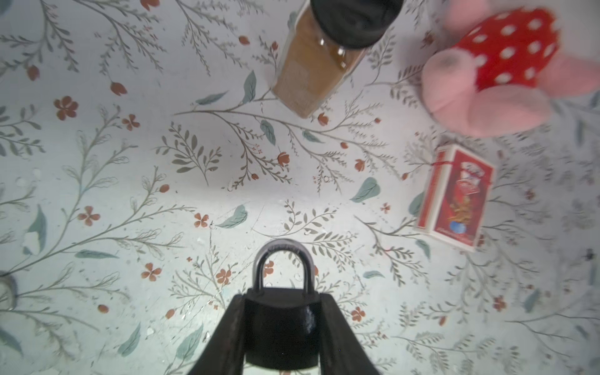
How far does the black padlock at x=279, y=324 lie from the point of view of this shot? Tell me briefly.

It's about 8.0 cm away.

How far does the spot at x=397, y=322 lie from the point of view of this shot? Tell me briefly.

It's about 21.6 cm away.

How far does the spot at x=503, y=290 lie from the point of view of this shot? Tell me briefly.

It's about 24.3 cm away.

How far does the spot at x=45, y=227 lie from the point of view of this shot? Tell me briefly.

It's about 15.8 cm away.

How far does the spot at x=124, y=21 lie from the point of view of this shot? Tell me briefly.

It's about 17.0 cm away.

How far does the spot at x=185, y=27 lie from the point of view of this shot? Tell me briefly.

It's about 17.9 cm away.

